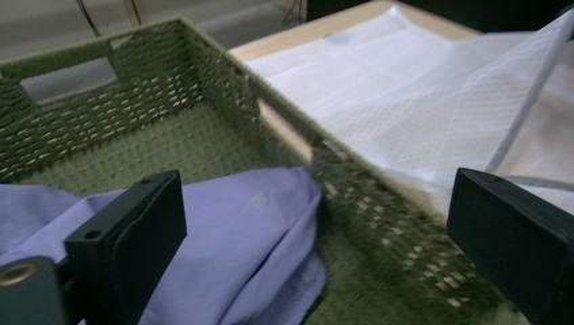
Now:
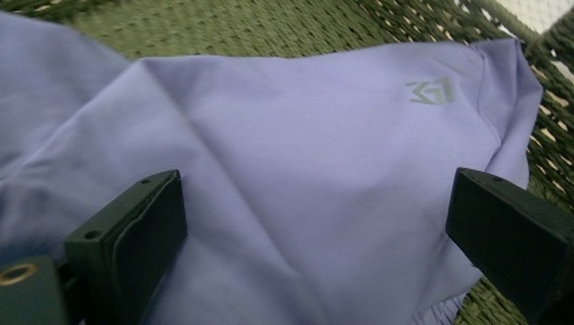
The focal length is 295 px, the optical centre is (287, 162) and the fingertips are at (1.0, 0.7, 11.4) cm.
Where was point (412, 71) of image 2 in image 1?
[255, 187]
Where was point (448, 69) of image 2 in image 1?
[272, 186]
